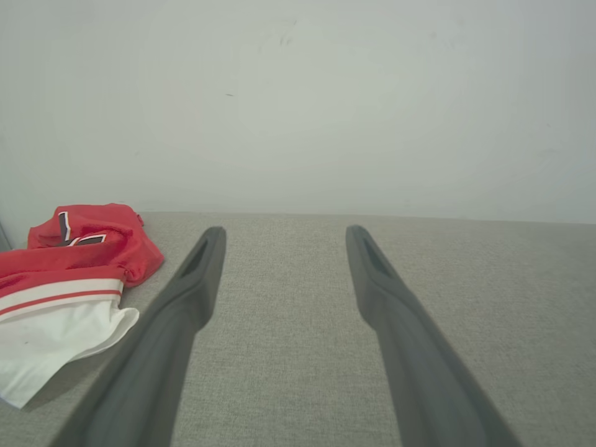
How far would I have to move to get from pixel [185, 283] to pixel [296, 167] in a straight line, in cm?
57.0
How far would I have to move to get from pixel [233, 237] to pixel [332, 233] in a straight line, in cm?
13.6
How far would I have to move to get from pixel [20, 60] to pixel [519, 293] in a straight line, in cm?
88.2
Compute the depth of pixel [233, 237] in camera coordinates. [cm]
41.1
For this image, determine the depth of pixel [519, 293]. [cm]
30.9
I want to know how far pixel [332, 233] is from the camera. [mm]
423
